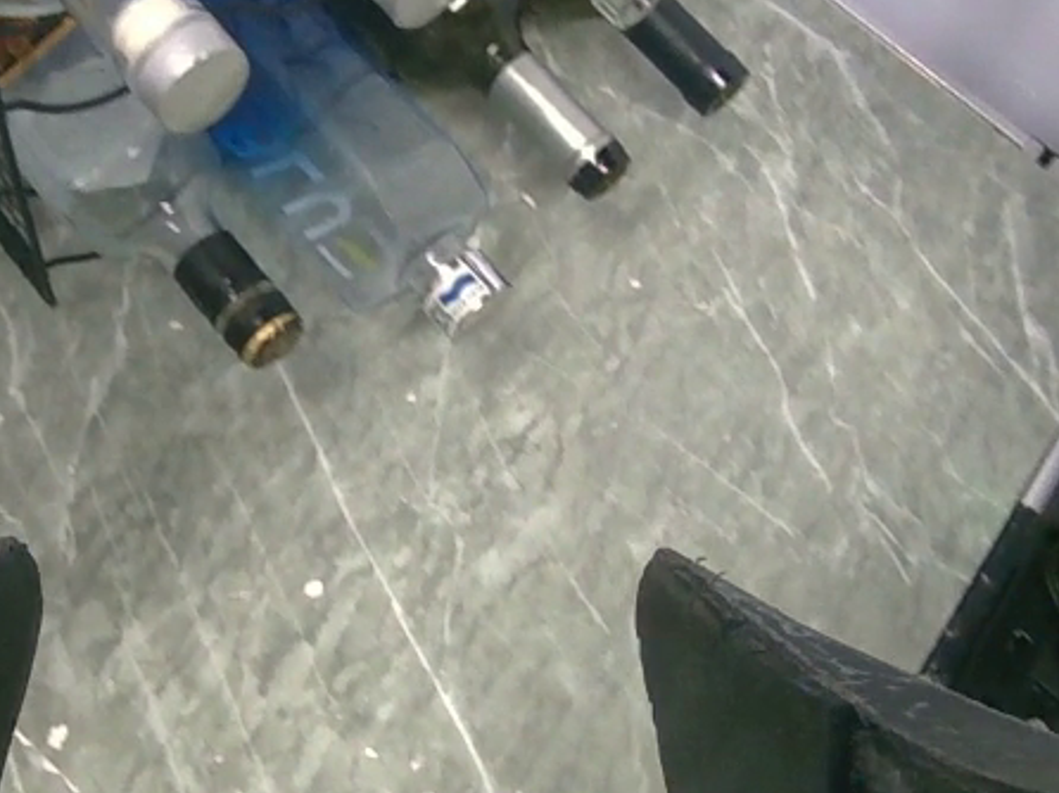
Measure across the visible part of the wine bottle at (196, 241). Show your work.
Real size ~ 13.2 cm
Opposite edges: (22, 74), (297, 337)
Size in the image = sqrt((297 - 22)**2 + (337 - 74)**2) = 381 px
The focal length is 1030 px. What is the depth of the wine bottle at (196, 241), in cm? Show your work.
Distance = focal length * real size / size in the image = 1030 * 13.2 / 381 = 35.7 cm
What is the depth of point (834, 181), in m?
0.56
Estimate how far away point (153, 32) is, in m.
0.30
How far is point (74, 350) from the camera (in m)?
0.44
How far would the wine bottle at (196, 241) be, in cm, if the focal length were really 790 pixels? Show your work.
Distance = focal length * real size / size in the image = 790 * 13.2 / 381 = 27.4 cm
